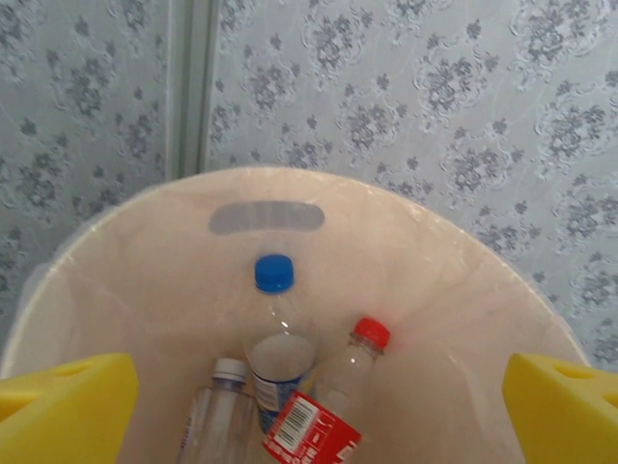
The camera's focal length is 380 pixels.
Query: Is it the case that the point at (199, 83) is closer to the camera than the bin near (145, 280)?
Result: Nope
Query: Is it the case that the point at (126, 241) is closer to the camera than the point at (333, 149)?
Result: Yep
Query: Is it the case that the point at (530, 116) is closer to the camera than the point at (349, 168)?
Result: Yep
Query: how far away is the point at (596, 198) from the camera in this shot
In meters, please.
Result: 0.348 meters
